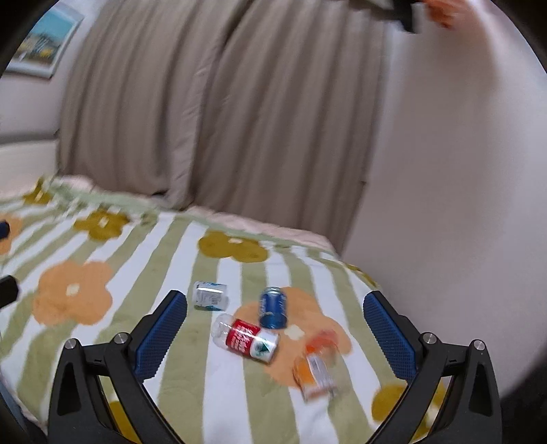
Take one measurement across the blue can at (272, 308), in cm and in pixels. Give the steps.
True size: about 6.1 cm
Edge pixels: (259, 308), (287, 308)
Size in pixels = 287 - 259 = 28 px
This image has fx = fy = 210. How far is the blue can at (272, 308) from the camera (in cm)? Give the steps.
Depth = focal length * true size / size in pixels = 210 * 6.1 / 28 = 45.8 cm
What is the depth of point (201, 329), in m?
0.379
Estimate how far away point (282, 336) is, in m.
0.414
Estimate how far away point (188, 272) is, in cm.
54.1
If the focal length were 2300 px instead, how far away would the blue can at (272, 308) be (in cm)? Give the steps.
Depth = focal length * true size / size in pixels = 2300 * 6.1 / 28 = 501.1 cm
